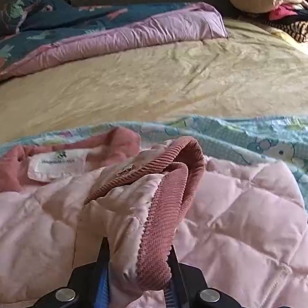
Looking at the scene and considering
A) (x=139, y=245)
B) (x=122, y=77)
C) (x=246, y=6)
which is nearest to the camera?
(x=139, y=245)

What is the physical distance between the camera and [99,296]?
0.234ft

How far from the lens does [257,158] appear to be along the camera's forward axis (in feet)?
1.088

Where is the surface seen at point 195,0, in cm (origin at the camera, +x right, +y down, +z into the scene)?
(29.9, -106.4, 152.5)

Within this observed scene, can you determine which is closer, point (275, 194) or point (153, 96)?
point (275, 194)

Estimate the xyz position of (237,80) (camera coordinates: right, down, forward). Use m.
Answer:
(0.207, -0.184, 0.594)

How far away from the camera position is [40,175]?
336 millimetres

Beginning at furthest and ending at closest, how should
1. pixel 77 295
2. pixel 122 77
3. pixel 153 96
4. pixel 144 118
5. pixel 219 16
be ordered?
pixel 219 16 → pixel 122 77 → pixel 153 96 → pixel 144 118 → pixel 77 295

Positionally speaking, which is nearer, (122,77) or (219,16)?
(122,77)

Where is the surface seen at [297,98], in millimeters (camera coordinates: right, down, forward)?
(318, -129, 498)

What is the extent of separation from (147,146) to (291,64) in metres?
0.561

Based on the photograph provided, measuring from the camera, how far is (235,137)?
0.385 metres

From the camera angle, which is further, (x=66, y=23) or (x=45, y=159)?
(x=66, y=23)

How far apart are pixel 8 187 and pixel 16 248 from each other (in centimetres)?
16.2

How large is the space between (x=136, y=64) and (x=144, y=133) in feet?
1.556

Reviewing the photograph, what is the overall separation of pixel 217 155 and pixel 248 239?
17.8 cm

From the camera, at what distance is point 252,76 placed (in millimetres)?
608

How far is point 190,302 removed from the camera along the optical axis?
0.071 meters

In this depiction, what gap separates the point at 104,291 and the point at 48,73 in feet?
3.424

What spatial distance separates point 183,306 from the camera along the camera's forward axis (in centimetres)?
6.9

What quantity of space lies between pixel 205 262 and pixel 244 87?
48.3 cm

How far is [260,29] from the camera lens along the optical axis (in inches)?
43.08

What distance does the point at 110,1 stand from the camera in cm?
152.5
